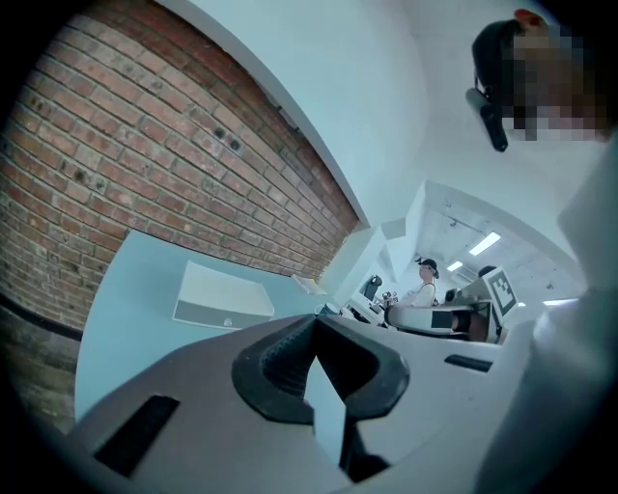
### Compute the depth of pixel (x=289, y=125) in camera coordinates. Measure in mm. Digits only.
513

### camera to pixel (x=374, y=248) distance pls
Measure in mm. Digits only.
1246

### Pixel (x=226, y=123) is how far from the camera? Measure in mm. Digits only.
372

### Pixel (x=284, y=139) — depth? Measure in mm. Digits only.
533

